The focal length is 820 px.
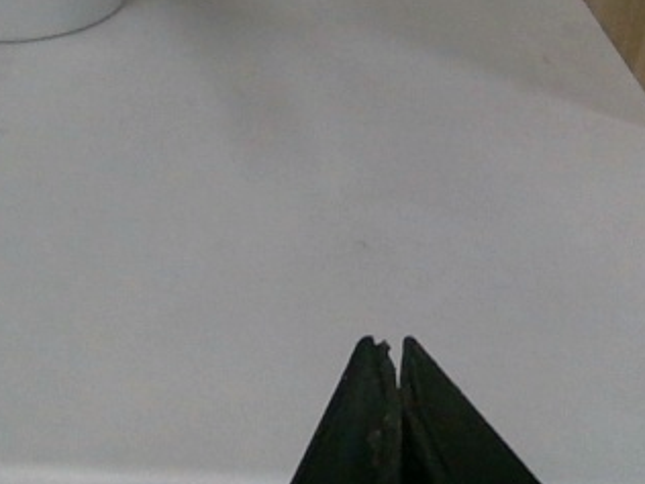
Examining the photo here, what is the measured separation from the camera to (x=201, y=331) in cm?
30.9

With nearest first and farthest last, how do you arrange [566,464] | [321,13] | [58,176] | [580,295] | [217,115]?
[566,464] → [580,295] → [58,176] → [217,115] → [321,13]

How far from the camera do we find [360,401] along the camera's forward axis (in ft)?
0.277

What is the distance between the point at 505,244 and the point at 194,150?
0.162 metres

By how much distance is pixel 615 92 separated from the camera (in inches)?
19.26

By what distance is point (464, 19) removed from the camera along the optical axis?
57.9 centimetres

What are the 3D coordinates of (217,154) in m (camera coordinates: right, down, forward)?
(-0.054, -0.045, 0.414)

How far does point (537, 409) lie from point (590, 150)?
0.638 feet

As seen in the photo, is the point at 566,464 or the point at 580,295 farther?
the point at 580,295

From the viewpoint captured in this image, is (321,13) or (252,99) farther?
(321,13)

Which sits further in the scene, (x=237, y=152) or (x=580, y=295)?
(x=237, y=152)

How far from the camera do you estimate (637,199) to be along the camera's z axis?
0.398 meters

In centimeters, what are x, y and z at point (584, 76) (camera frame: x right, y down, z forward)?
(16.3, -10.3, 50.7)

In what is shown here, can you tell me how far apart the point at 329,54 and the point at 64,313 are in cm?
27.5

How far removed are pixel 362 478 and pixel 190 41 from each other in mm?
482

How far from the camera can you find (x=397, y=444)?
0.081 metres

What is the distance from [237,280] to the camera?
0.334 metres

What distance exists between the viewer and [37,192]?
0.378 metres

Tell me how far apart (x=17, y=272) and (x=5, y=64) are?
0.668 feet

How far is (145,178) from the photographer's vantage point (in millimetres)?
392

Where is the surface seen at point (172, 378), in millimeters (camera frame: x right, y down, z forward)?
(-53, 48, 288)

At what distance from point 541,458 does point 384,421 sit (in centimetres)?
20.5

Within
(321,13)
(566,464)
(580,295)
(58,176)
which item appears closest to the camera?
(566,464)
